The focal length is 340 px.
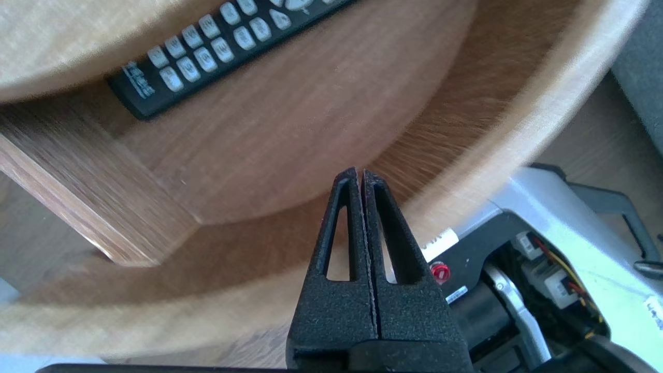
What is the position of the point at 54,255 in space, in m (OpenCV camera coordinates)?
(-0.577, 0.138, 0.705)

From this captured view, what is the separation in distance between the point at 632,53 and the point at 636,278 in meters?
0.366

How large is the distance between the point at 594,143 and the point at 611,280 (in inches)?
13.58

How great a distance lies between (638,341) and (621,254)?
164 millimetres

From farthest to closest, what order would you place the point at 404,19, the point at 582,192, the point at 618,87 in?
the point at 618,87, the point at 582,192, the point at 404,19

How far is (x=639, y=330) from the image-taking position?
57.2 centimetres

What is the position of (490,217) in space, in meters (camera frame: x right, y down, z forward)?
(0.246, 0.041, 0.505)

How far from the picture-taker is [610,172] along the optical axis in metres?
0.766

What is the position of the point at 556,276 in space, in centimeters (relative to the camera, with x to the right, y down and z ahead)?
(41.5, 15.8, 60.2)

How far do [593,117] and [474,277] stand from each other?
512 mm

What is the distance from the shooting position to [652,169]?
761 mm

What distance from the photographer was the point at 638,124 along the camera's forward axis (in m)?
0.738

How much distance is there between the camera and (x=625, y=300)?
0.566m

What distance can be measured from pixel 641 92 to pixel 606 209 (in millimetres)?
206

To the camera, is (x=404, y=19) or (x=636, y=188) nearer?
(x=404, y=19)

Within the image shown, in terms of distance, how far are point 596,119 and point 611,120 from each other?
37 millimetres

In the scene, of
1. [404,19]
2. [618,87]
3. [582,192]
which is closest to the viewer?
[404,19]

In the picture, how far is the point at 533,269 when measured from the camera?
2.061 feet

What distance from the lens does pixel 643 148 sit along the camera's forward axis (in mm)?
753

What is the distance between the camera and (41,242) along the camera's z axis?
2.259ft

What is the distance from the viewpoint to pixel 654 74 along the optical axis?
505 millimetres
